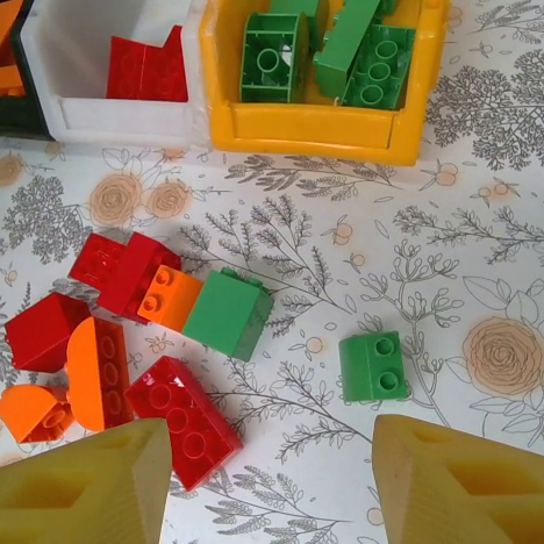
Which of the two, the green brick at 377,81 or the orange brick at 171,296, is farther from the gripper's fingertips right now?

the green brick

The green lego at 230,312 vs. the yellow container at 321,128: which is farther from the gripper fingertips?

the yellow container

